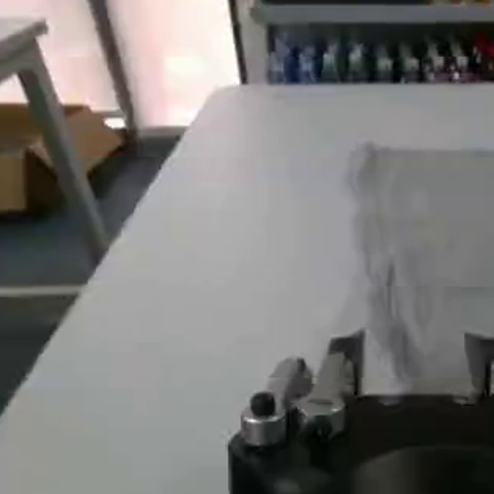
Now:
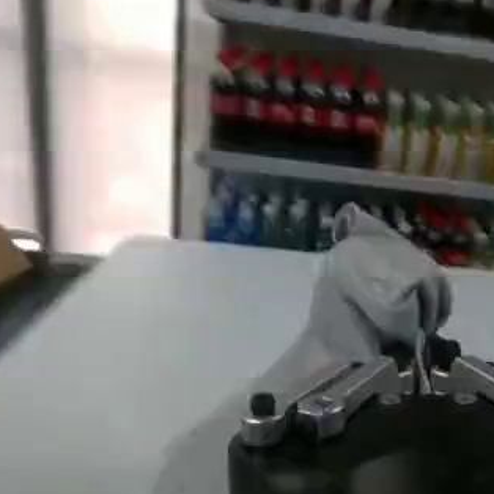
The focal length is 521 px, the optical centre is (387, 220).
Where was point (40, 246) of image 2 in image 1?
[125, 123]
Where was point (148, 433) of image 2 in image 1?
[277, 226]
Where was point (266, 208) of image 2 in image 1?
[326, 57]
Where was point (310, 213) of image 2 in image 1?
[367, 58]
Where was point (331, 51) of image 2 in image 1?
out of view
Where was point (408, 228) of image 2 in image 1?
[465, 61]
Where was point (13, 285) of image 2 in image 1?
[110, 162]
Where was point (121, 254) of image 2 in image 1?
[217, 104]
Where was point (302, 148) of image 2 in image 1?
out of view
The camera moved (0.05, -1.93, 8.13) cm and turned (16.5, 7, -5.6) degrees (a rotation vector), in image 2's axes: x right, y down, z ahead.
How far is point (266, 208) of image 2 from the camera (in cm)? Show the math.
Match in image 1: (326, 57)
Lens distortion: small
With the camera's turn undone = (326, 57) rotated by (-16.5, -7, 5.6) degrees = (273, 202)
Shift in x = 273 − 266 = 7 px, too small to triangulate
Estimated depth ≈ 136.5 cm
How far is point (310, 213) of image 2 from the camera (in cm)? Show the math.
Match in image 1: (367, 58)
Lens distortion: small
With the camera's turn undone = (367, 58) rotated by (-16.5, -7, 5.6) degrees = (313, 208)
Shift in y = 208 − 213 = -5 px, too small to triangulate
Estimated depth ≈ 145.7 cm
